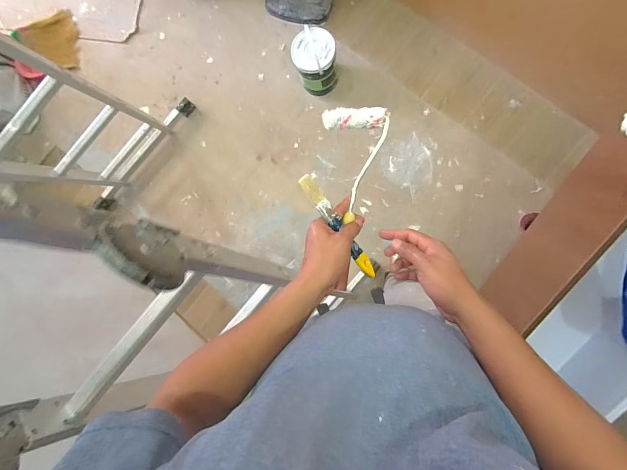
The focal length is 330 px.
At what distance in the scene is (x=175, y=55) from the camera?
1653mm

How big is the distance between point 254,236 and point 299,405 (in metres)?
1.293

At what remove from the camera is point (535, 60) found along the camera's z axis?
1.338 m

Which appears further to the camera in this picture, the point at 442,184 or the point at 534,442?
the point at 442,184

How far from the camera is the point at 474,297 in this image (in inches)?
15.70

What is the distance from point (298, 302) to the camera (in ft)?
1.432

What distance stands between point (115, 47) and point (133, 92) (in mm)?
282

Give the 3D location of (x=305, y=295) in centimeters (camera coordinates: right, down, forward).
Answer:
(-1.0, 8.0, 44.0)

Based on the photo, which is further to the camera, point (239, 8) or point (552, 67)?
point (239, 8)

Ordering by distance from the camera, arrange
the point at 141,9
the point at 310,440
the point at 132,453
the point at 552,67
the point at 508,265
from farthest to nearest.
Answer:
the point at 141,9
the point at 552,67
the point at 508,265
the point at 132,453
the point at 310,440

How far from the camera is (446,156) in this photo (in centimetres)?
142.5

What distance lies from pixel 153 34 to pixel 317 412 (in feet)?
6.565

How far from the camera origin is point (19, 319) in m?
0.930

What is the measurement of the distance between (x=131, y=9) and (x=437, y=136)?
1649 millimetres

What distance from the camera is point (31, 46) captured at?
166.3 centimetres

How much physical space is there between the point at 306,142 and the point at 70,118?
1.267 metres

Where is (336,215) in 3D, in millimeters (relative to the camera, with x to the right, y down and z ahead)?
(35, -29, 495)

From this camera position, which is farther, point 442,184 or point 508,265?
point 442,184

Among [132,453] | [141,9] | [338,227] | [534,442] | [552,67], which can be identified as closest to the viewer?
[132,453]

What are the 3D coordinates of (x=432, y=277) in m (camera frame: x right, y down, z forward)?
(0.151, 0.054, 0.421)

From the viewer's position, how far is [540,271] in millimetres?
786

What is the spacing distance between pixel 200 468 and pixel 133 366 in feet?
4.499

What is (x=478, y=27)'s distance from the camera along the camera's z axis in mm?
1418
